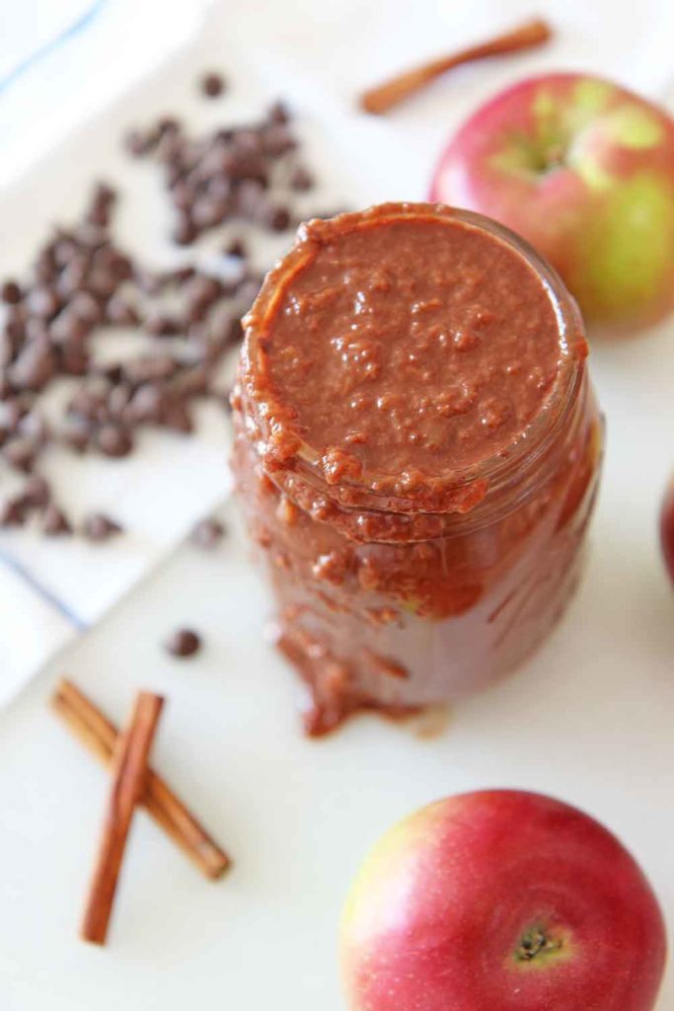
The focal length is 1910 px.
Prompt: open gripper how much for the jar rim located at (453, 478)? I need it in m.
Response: ~0.075 meters

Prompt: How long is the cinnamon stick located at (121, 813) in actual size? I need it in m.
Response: ~0.068 meters

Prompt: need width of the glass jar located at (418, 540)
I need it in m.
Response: ~0.092 meters

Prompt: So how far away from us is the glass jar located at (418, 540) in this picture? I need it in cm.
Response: ~43.2 centimeters

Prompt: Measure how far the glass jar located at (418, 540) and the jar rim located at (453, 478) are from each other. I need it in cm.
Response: ~2.1 centimeters

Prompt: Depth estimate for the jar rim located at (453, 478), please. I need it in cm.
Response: ~41.8 centimeters

